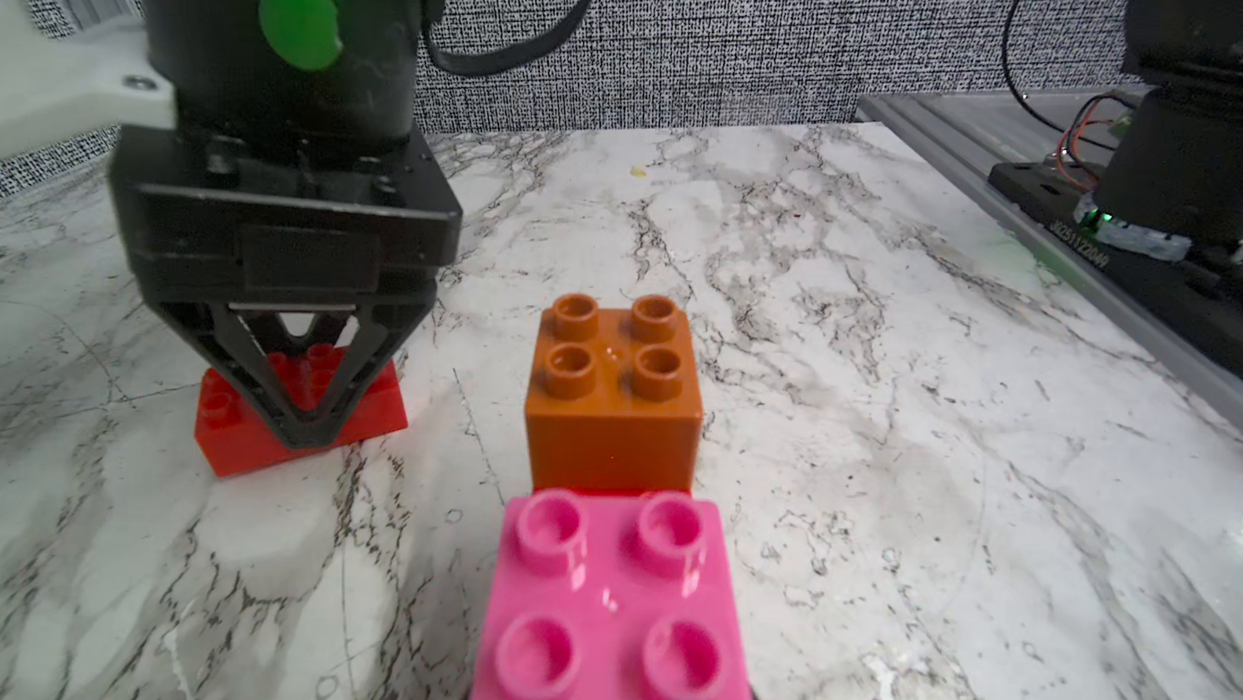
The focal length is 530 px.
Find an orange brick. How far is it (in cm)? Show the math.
Position in the image: (615, 397)
Endpoints: (528, 392), (700, 395)
Apparent size = √((700 - 528)² + (395 - 392)²) = 172 px
Actual size ≈ 2.9 cm
Depth = focal length · actual size / apparent size = 530 · 2.9 / 172 = 8.9 cm
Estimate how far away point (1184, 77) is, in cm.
23.6
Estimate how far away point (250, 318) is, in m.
0.16
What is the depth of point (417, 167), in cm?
14.3
